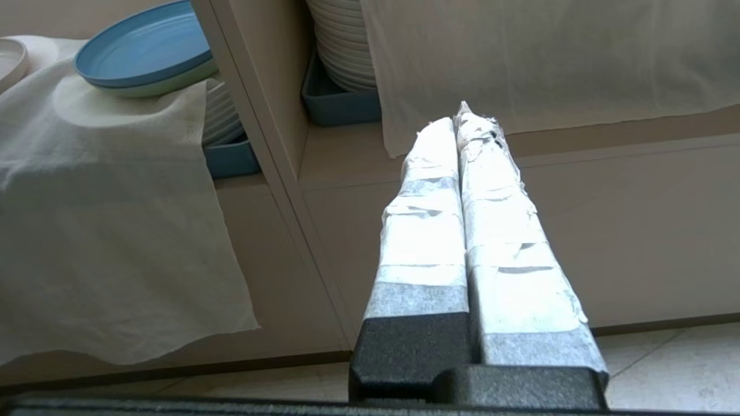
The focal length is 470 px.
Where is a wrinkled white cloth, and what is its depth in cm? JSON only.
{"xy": [96, 271], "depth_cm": 51.9}
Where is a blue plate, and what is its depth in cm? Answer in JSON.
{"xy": [150, 46], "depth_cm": 56.5}
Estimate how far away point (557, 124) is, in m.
0.495
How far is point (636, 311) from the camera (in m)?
0.665
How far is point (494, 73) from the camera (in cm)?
49.5
